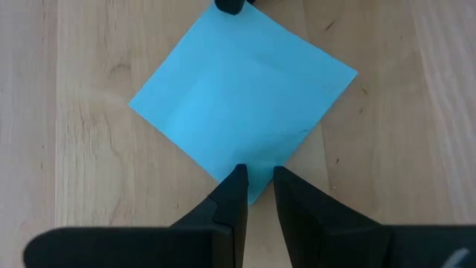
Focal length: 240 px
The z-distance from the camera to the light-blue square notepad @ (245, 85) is 10.5 centimeters.
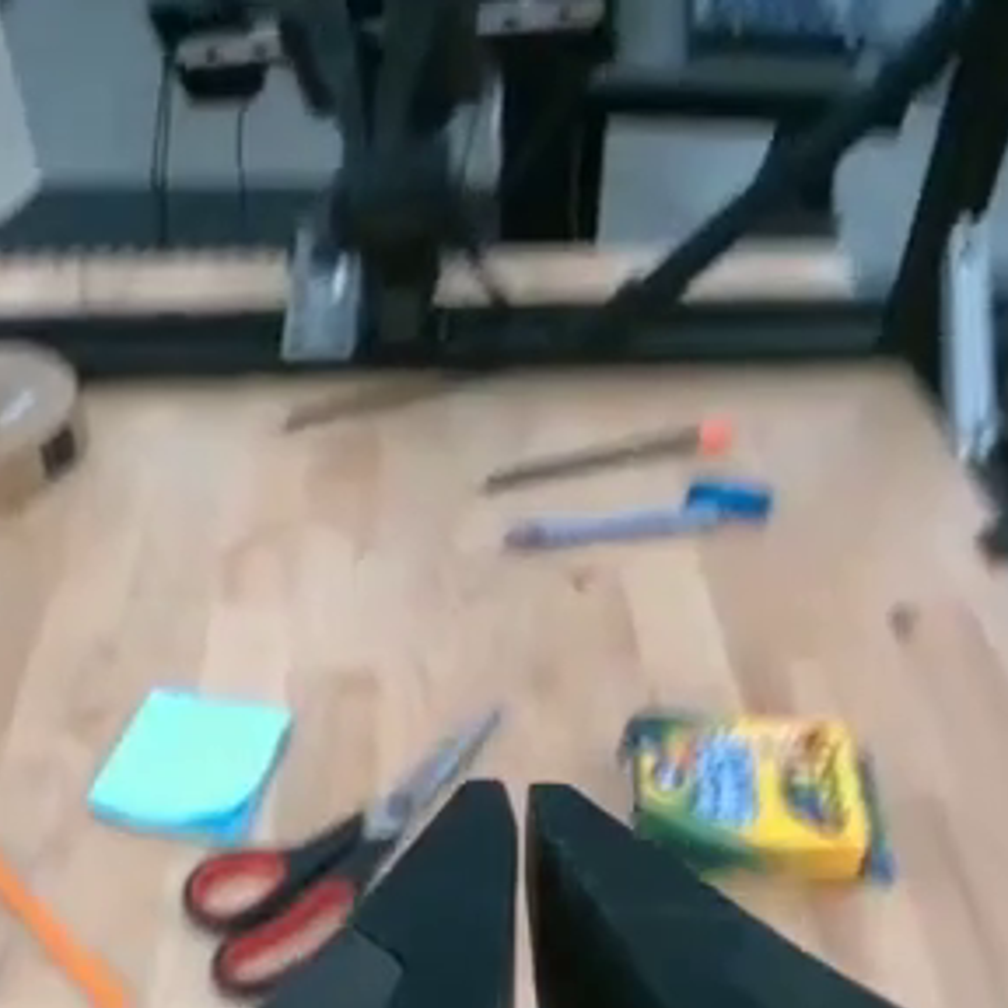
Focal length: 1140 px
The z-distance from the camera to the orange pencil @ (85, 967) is 47.6 centimeters.
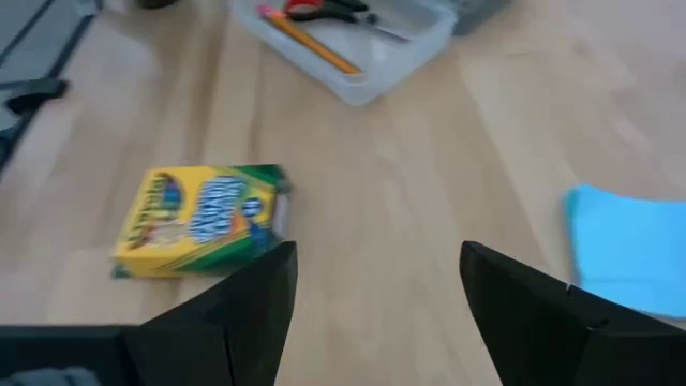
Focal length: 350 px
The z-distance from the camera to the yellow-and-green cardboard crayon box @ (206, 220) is 22.2 centimeters.
